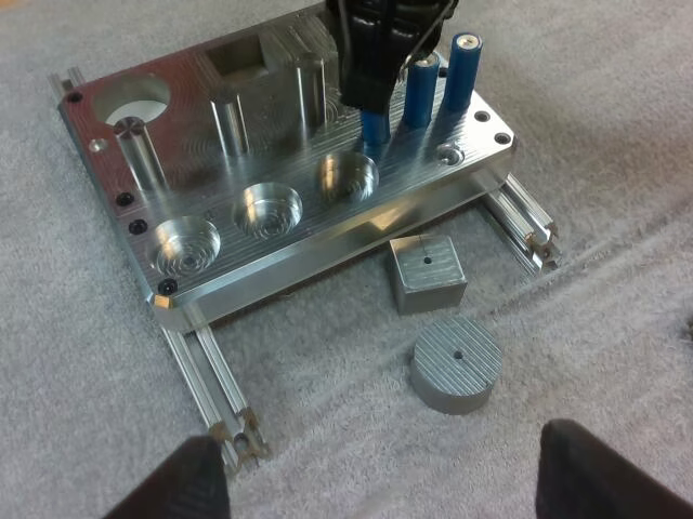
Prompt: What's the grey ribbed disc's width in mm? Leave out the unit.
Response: 47

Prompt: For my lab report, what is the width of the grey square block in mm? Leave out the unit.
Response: 42

